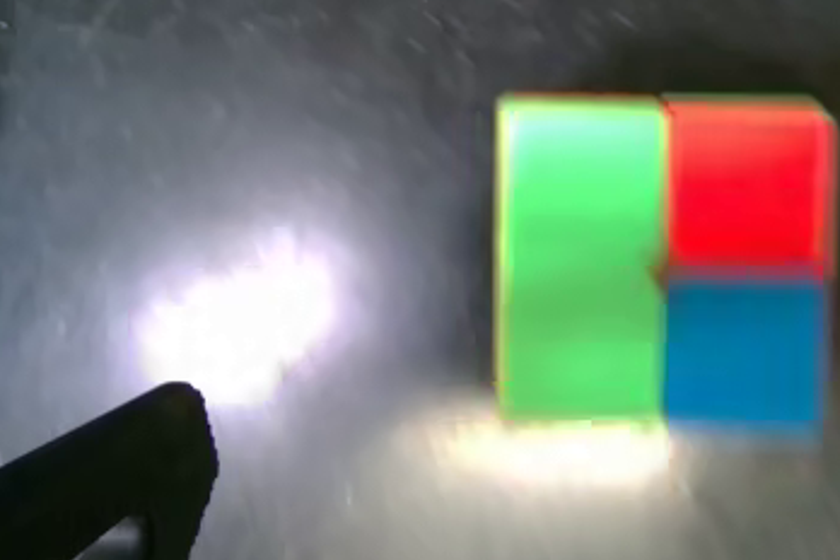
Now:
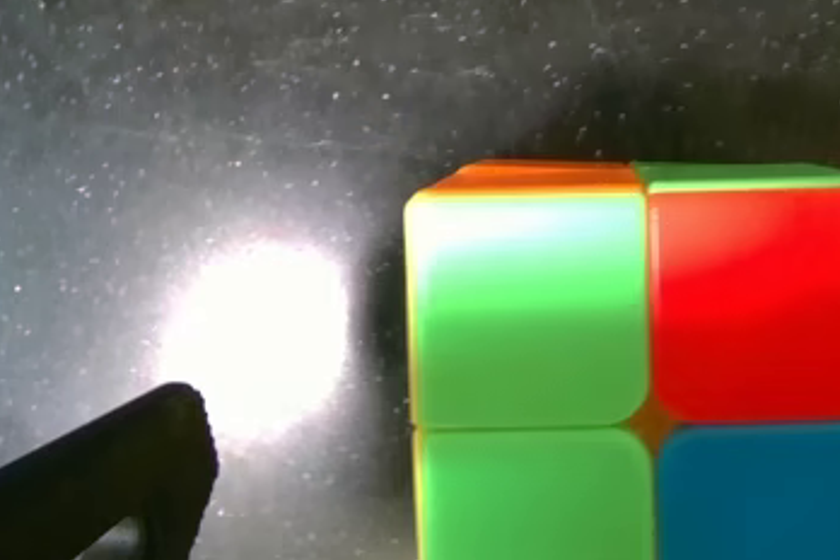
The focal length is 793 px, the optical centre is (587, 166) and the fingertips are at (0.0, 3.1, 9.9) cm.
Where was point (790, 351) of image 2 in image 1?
[763, 227]
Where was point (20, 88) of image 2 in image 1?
[173, 28]
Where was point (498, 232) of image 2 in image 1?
[561, 128]
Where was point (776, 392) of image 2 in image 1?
[752, 255]
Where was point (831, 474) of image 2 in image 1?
[787, 316]
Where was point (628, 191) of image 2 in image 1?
[654, 105]
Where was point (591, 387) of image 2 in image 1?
[623, 239]
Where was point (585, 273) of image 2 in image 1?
[621, 160]
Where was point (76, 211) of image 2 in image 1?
[212, 127]
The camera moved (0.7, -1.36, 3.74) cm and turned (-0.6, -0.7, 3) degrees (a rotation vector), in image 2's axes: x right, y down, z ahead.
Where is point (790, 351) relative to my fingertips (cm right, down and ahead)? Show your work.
Match in image 1: (763, 227)
Lens distortion: small
Without the rotation = (763, 227) rotated by (0.6, 0.7, -3) degrees = (776, 209)
Shift in y = 209 - 351 = -142 px
Pixels from centre = 209 - 166 = 43 px
Depth = (focal length · move down - pixels from centre · move ahead) / shift = (793 · (-1.36) - 43 · 3.74) / (-142) = (-1078.48 - 160.82) / (-142) = -1239.3 / (-142) = 8.7 cm
Right of the camera = (x - centre x) · depth / focal length = (790 - 587) · 8.7 / 793 = 2.2 cm
Down from the camera = (y - centre y) · depth / focal length = (351 - 166) · 8.7 / 793 = 2.0 cm
From the fingertips = (right, down, depth) - fingertips = (2.2, 2.0, 8.7) - (0.0, 3.1, 9.9) = (2.2, -1.1, -1.2) cm
Would the fingertips close on that exact spot? maybe
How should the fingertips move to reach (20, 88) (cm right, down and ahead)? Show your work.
Match in image 1: (173, 28)
Lens distortion: small
Without the rotation = (173, 28) rotated by (0.6, 0.7, -3) degrees = (178, 42)
Shift in x = 178 - 20 = 158 px
Pixels from centre = 178 - 587 = -409 px
Depth = (focal length · move right - pixels from centre · move ahead) / shift = (793 · 0.7 - (-409) · 3.74) / 158 = (555.1 - (-1529.66)) / 158 = 2084.76 / 158 = 13.2 cm
Right of the camera = (x - centre x) · depth / focal length = (20 - 587) · 13.2 / 793 = -9.4 cm
Down from the camera = (y - centre y) · depth / focal length = (88 - 166) · 13.2 / 793 = -1.3 cm
From the fingertips = (right, down, depth) - fingertips = (-9.4, -1.3, 13.2) - (0.0, 3.1, 9.9) = (-9.4, -4.4, 3.3) cm
Would the fingertips close on that exact spot? no
